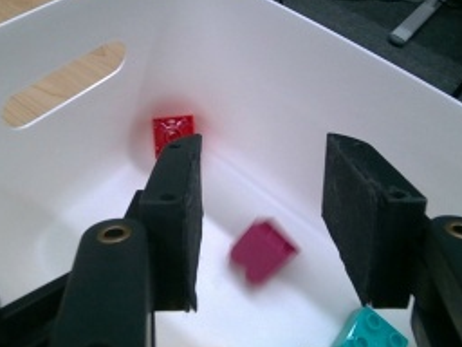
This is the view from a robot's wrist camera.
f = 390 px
If this photo were cut into a left photo and a right photo, which one, right or left, would the teal brick at [367, 329] mostly fit into?
A. right
B. left
Answer:
A
Calling sorted(objects, key=lambda o: o.y) on pixel coordinates with y pointing down, which is last, the magenta brick at [260, 250] or the teal brick at [367, 329]?
A. the teal brick
B. the magenta brick
Answer:
A
Which way should the gripper drift, left or right, to bump into the bin at [31, 56]?
A. right
B. left
Answer:
B
If the magenta brick at [260, 250] were slid straight toward the teal brick at [367, 329], would it move right or left across the image?
A. left
B. right
Answer:
B
